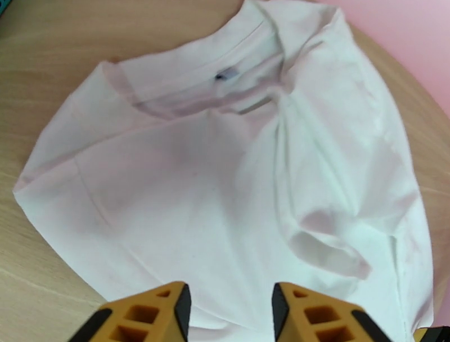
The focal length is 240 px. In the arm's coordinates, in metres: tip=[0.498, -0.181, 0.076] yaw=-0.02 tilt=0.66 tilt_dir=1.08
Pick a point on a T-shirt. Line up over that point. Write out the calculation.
T-shirt: pixel (233, 163)
Where the gripper would land: (198, 257)
Offset right in the picture: about 0.023 m
Offset up in the picture: about 0.063 m
Picture right, in the arm's axes = (cos(yaw), sin(yaw)) = (cos(-0.02), sin(-0.02)) = (1.000, -0.020)
Picture up, in the arm's axes = (-sin(yaw), cos(yaw)) = (0.020, 1.000)
Move = offset right * picture right + offset up * picture up = 0.023 * (1.000, -0.020) + 0.063 * (0.020, 1.000) = (0.024, 0.063) m
Goal = tip + move = (0.498, -0.181) + (0.024, 0.063) = (0.522, -0.118) m
Distance to move = sqrt(0.024^2 + 0.063^2) = 0.067 m
Already lined up (within 0.02 m)? 0.067 >= 0.02, so no
